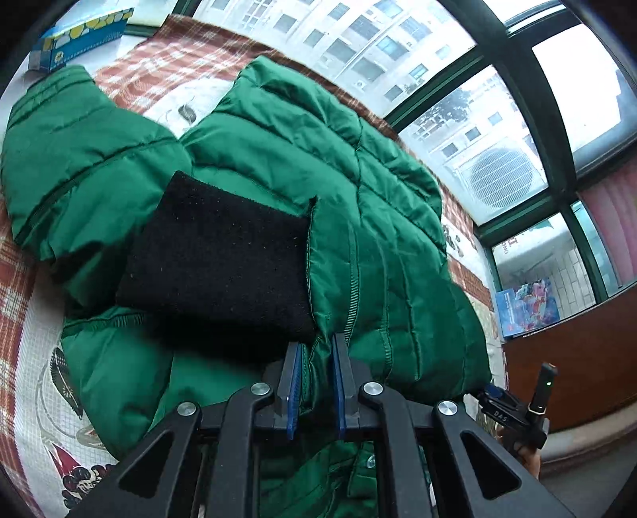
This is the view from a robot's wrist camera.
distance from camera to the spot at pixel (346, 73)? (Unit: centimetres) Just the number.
39.0
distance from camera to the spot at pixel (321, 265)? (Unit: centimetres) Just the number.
15.1
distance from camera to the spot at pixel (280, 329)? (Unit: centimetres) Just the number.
11.8
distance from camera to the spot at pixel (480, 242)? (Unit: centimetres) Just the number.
79.0
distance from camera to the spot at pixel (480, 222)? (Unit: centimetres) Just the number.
75.2
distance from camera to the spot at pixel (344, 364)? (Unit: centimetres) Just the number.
9.1
